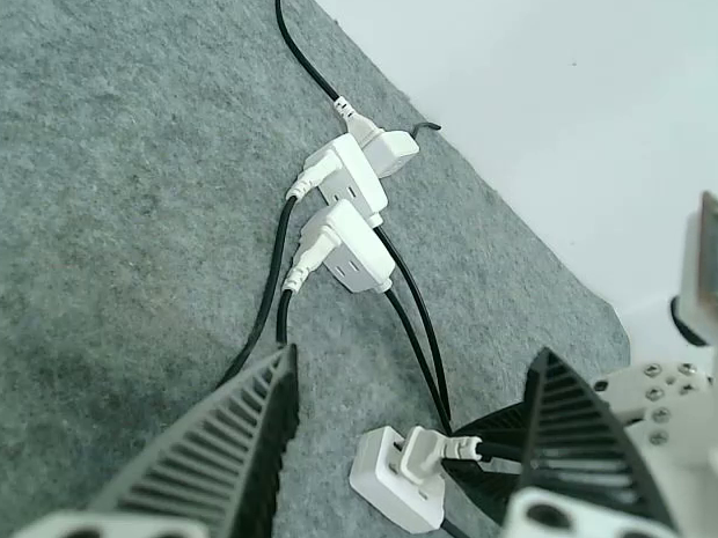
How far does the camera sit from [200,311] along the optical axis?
21.8cm

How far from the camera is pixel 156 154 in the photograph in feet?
0.762

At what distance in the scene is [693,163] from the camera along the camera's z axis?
552 mm

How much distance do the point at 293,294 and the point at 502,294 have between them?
0.885 ft

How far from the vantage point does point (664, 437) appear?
15.7 cm

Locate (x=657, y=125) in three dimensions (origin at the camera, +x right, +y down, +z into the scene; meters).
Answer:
(0.290, -0.140, 0.515)

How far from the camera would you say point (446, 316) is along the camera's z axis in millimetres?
380

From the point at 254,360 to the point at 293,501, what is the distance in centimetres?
6.1

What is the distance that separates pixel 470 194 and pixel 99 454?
0.415m

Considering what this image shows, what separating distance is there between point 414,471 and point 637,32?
1.357 feet

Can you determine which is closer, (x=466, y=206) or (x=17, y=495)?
(x=17, y=495)

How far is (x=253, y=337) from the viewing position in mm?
230

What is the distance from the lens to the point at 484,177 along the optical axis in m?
0.559

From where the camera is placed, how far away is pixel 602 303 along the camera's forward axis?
723 millimetres

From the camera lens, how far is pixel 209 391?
20.6 cm

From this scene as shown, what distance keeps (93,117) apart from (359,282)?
0.151 m

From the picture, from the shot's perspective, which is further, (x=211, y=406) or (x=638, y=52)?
(x=638, y=52)

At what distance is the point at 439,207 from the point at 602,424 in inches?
14.23

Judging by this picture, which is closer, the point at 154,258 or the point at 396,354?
the point at 154,258

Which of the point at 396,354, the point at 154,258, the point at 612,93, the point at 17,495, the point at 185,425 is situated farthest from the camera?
the point at 612,93

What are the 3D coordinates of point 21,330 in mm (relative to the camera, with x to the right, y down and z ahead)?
(-106, 19, 163)

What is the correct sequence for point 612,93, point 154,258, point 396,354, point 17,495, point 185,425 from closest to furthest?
point 185,425 < point 17,495 < point 154,258 < point 396,354 < point 612,93

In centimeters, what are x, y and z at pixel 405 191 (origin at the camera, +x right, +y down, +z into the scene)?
(3.7, -6.1, 40.8)
